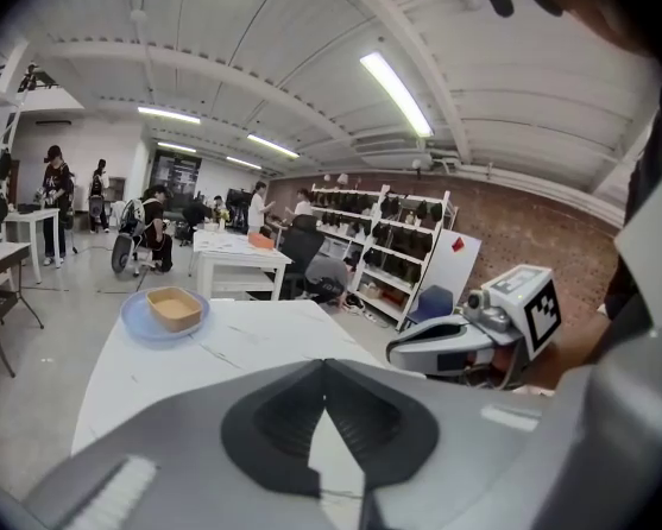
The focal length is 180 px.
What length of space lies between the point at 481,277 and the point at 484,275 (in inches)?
1.93

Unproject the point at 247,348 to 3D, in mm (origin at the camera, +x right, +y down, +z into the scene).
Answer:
(-211, 215, 402)

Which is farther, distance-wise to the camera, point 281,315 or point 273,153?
point 273,153

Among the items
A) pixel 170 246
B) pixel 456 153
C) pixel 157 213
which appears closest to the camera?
pixel 157 213

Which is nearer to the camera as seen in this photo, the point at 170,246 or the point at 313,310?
the point at 313,310

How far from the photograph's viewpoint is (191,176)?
4.156 metres

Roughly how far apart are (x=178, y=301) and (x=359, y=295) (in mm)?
2783

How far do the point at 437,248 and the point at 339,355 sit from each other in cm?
223.9

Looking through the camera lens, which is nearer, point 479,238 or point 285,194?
point 479,238

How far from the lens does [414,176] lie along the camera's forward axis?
3031mm

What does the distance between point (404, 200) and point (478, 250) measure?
1.231m

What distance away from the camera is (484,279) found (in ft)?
7.233

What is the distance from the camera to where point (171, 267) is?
81.41 inches

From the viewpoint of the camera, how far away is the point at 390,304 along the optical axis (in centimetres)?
280.8

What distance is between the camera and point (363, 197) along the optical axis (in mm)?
3061

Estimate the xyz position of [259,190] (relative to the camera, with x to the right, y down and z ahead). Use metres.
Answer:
(-1.291, -1.385, 3.030)

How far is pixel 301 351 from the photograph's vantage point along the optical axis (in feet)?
1.518

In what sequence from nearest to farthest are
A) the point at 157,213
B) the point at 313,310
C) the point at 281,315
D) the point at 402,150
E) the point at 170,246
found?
the point at 281,315 → the point at 313,310 → the point at 157,213 → the point at 170,246 → the point at 402,150

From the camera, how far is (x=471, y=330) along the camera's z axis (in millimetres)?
161

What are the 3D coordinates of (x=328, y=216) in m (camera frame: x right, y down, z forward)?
(-0.043, -1.002, 3.668)

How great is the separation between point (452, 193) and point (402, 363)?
333.4 cm

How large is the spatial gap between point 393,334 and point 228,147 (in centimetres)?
612.8

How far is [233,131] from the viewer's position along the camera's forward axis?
10.619 feet
